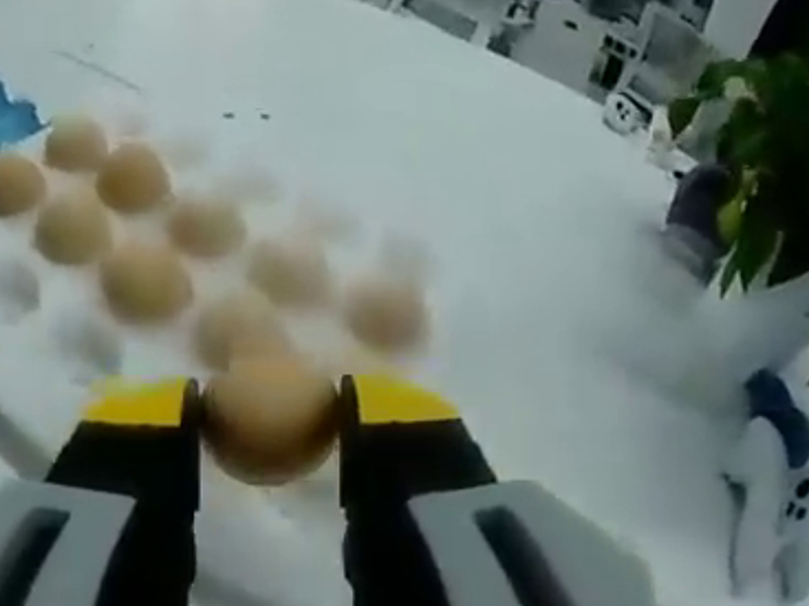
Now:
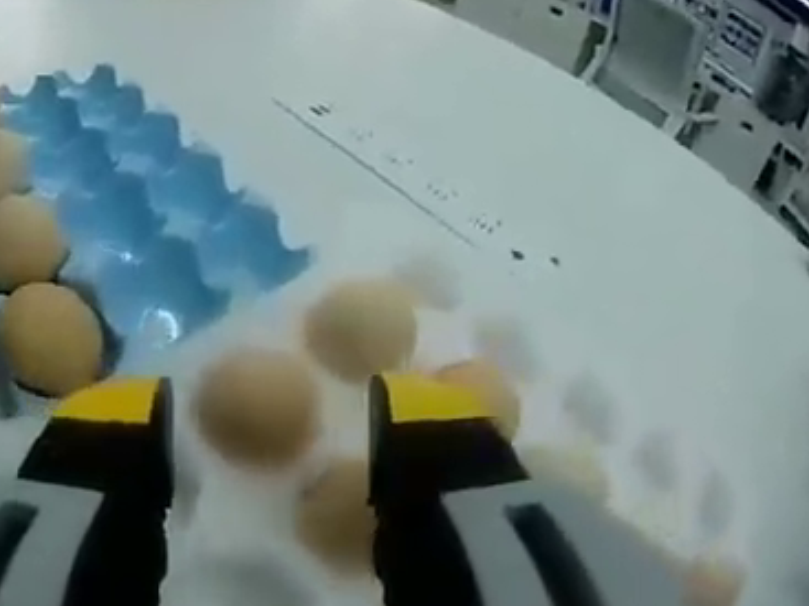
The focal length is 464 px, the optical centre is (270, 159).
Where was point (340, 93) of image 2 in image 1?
[109, 35]
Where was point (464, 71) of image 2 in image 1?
[227, 4]
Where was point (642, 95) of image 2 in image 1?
[453, 10]
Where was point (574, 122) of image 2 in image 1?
[328, 28]
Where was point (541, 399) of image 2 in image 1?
[209, 180]
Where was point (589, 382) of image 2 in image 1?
[259, 173]
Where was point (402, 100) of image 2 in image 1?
[160, 32]
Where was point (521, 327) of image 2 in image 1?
[203, 144]
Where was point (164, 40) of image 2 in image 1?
out of view
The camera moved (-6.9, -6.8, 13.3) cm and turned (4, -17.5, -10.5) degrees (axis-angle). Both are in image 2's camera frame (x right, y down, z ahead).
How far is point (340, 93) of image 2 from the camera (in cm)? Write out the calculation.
In image 1: (109, 35)
Lens distortion: too large to triangulate
Depth by eye ≈ 44.1 cm
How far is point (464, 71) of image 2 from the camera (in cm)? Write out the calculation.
In image 1: (227, 4)
Lens distortion: too large to triangulate
Depth by eye ≈ 57.4 cm
